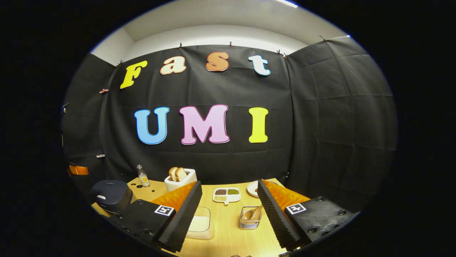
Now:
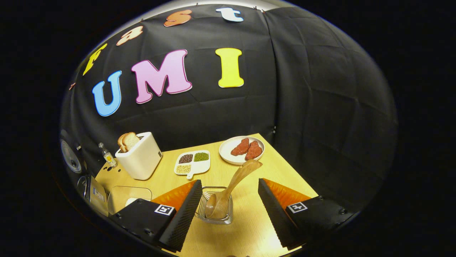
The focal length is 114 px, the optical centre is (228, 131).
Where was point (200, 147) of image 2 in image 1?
[231, 185]
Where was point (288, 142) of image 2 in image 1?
[297, 184]
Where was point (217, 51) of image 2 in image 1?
[250, 110]
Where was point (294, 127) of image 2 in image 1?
[303, 173]
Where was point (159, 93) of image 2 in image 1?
[202, 140]
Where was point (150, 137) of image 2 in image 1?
[194, 173]
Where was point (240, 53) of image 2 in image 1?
[267, 112]
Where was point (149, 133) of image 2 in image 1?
[193, 170]
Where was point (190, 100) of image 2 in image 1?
[226, 149]
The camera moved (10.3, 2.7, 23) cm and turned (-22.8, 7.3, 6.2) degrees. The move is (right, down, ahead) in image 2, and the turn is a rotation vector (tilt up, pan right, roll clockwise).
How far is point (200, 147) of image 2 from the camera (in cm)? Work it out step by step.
Match in image 1: (231, 185)
Lens distortion: too large to triangulate
Depth by eye ~ 60.3 cm
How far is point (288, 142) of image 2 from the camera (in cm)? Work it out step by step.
Match in image 1: (297, 184)
Lens distortion: too large to triangulate
Depth by eye ~ 82.9 cm
